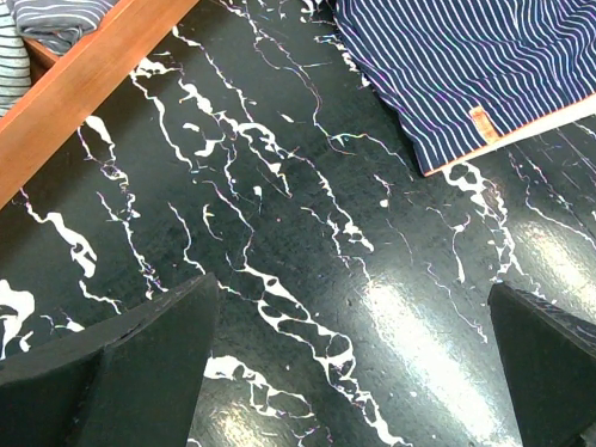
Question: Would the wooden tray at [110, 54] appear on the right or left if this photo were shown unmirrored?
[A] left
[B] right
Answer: A

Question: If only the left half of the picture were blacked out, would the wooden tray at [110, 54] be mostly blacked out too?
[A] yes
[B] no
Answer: A

